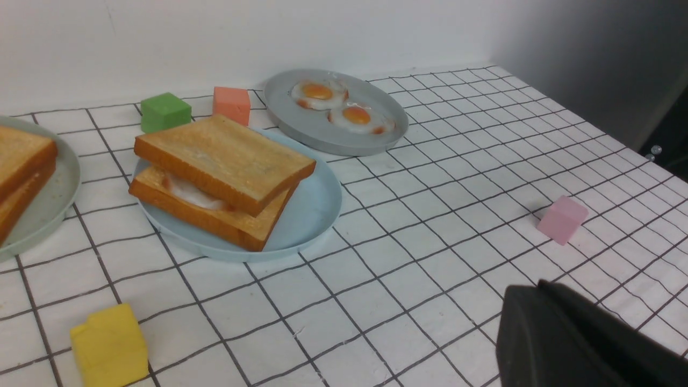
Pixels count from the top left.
In a camera frame with z pointing forward, is the z-offset from the toast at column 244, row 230 to the egg at column 316, row 94 positive or negative?

Positive

A speaker who always confuses left and right asks for 'the left one' of the pink block at column 560, row 223 and the toast in this picture. Which do they actually want, the pink block at column 560, row 223 or the toast?

The pink block

If the egg at column 316, row 94 and the toast were slid sideways until both sat on one line of sight from the camera, which would block the view of the other, the egg at column 316, row 94 or the toast?

The toast

Which direction should a lid resting on the toast be shifted in the image to cover the pink block at column 560, row 223 instead, right or left?

Right

Treated as a south-up map, would the toast lie to the south of the egg at column 316, row 94?

No

